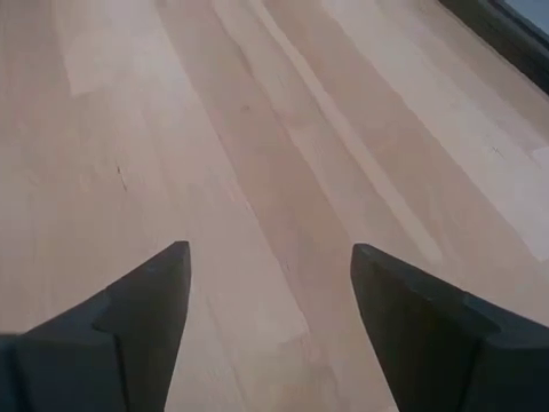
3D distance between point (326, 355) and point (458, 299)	14.0 cm
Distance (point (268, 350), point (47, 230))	15.9 cm
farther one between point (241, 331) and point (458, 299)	Point (241, 331)
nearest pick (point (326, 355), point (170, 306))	Point (170, 306)
